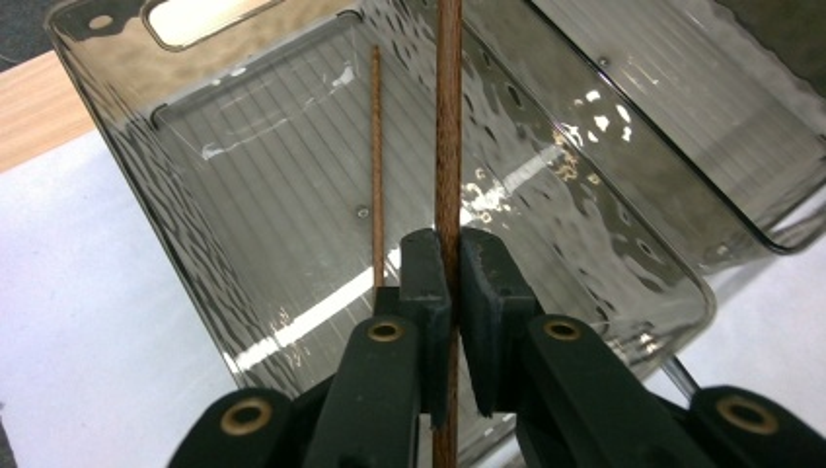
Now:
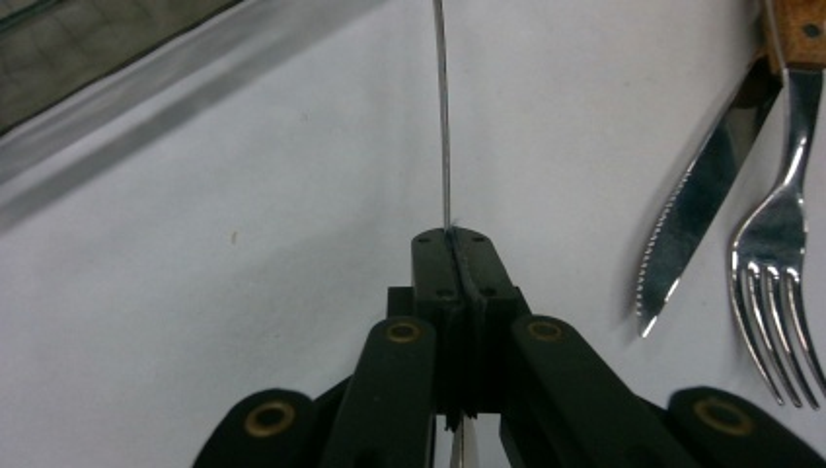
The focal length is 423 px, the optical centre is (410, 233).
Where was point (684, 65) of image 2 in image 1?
out of view
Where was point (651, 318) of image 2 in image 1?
out of view
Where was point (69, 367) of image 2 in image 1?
out of view
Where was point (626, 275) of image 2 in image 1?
out of view
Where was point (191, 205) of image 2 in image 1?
out of view
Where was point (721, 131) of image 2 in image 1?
out of view
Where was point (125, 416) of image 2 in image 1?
out of view
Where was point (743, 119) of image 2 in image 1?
out of view
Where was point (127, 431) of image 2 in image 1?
out of view
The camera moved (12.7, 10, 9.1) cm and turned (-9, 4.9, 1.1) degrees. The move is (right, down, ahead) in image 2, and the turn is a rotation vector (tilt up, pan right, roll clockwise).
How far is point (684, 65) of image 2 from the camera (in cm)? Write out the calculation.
In image 1: out of view, so can't triangulate
Estimated depth ~ 15.0 cm
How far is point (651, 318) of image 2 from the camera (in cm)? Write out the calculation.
In image 1: out of view, so can't triangulate
Estimated depth ~ 13.3 cm
